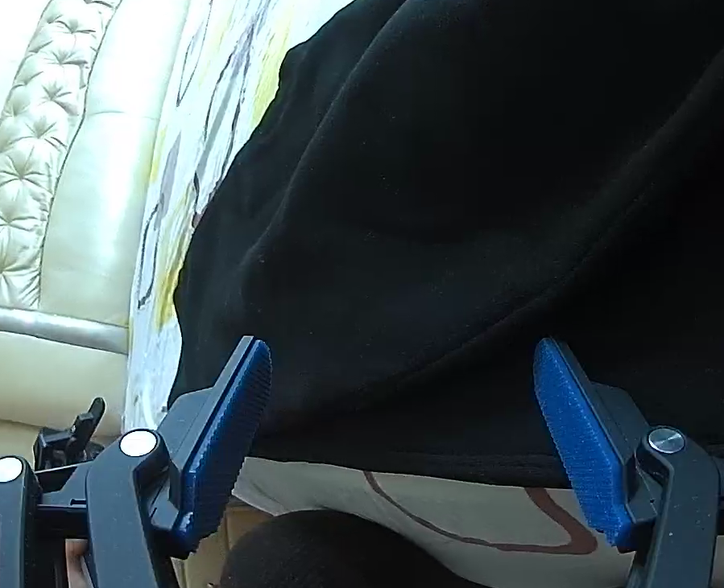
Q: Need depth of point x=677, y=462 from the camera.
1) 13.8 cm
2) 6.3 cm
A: 2
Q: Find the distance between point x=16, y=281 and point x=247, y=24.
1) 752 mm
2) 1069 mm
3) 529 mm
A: 1
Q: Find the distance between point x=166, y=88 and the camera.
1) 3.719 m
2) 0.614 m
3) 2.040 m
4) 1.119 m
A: 4
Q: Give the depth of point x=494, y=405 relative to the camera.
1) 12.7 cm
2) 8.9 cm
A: 1
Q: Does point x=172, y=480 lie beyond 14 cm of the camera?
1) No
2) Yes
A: 1
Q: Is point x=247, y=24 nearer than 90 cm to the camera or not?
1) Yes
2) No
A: 1
